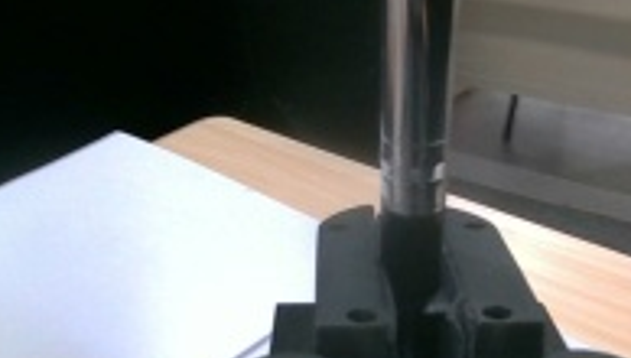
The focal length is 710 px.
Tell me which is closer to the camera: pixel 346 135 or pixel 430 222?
pixel 430 222

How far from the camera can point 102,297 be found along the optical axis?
0.423 meters

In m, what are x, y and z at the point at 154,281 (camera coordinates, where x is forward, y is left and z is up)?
(0.431, 0.097, -0.063)

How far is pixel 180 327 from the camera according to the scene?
0.389 m

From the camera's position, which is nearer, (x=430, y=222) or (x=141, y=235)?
(x=430, y=222)

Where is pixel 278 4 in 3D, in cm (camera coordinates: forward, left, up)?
(138.9, 7.0, 33.3)

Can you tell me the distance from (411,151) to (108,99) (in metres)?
1.083

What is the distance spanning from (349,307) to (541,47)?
1.536m

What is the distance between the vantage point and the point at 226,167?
598 millimetres

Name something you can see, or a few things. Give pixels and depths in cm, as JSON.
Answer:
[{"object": "shiny shaft", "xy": [411, 79], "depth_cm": 8.2}]

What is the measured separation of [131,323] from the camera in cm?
39.8

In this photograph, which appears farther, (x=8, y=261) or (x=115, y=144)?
(x=115, y=144)

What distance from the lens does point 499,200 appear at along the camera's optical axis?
1655mm

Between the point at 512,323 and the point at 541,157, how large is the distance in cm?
180.7

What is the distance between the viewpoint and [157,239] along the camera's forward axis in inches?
18.58

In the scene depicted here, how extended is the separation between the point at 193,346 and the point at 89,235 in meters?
0.154

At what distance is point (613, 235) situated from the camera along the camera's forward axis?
4.803ft

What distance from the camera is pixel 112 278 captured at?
0.440 m
